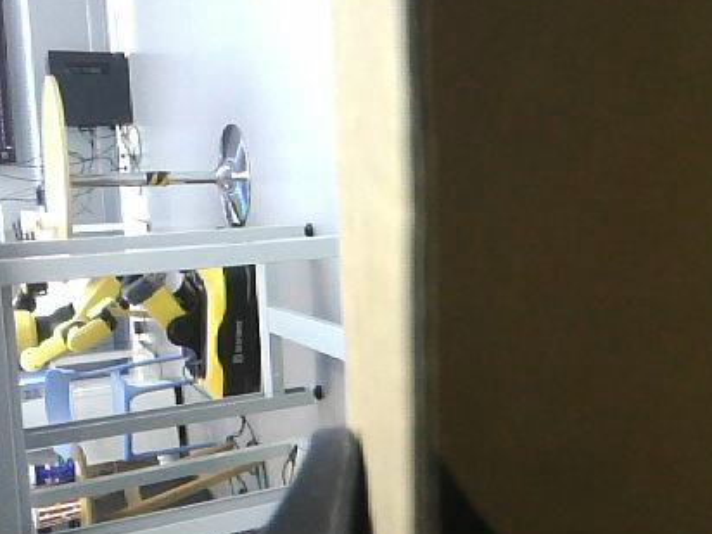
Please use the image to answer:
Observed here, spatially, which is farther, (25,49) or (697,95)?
(25,49)

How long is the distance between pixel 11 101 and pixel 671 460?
4.310 m

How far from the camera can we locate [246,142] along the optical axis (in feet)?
8.287

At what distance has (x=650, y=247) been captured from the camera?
97 mm

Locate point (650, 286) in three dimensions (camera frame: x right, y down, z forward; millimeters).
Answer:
(34, 2, 97)

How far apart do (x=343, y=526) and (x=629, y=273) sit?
42 millimetres

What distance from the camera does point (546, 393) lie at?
0.320 feet

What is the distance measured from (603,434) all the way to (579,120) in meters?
0.036

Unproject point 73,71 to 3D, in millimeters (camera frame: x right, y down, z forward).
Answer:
(-1268, -879, 3878)

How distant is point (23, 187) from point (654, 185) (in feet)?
14.027

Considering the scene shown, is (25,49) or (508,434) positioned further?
(25,49)

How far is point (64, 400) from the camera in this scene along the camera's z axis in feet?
9.645

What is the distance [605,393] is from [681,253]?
0.018 m

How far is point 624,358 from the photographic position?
0.098m

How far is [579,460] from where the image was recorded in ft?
0.324

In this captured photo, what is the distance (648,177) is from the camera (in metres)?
0.095

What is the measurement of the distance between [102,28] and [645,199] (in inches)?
169.86

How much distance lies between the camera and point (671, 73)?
0.093 meters

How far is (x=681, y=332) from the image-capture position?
0.323 ft

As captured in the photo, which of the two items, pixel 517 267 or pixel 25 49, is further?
pixel 25 49

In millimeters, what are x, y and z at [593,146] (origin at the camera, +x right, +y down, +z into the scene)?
(26, -13, 94)
